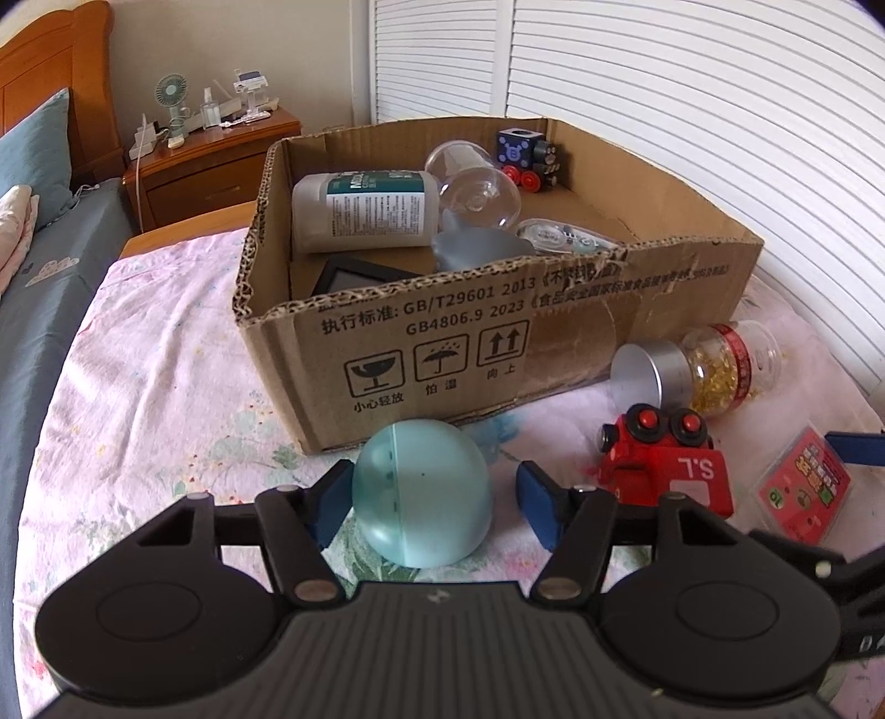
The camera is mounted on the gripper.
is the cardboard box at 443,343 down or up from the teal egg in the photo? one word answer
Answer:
up
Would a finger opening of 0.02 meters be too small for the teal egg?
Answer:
Yes.
